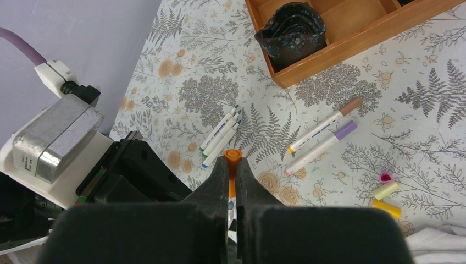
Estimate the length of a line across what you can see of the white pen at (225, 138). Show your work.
Actual size ≈ 11.1 cm
Opposite edges: (203, 167), (240, 121)
Apparent size = √((240 - 203)² + (167 - 121)²) = 59 px
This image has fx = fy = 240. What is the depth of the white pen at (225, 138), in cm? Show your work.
Distance = focal length × actual size / apparent size = 240 × 11.1 / 59 = 45.2 cm
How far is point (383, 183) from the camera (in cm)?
30.0
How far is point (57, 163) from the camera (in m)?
0.123
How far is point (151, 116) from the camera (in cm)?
55.8
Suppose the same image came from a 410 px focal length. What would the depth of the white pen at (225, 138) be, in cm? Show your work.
Distance = focal length × actual size / apparent size = 410 × 11.1 / 59 = 77.1 cm
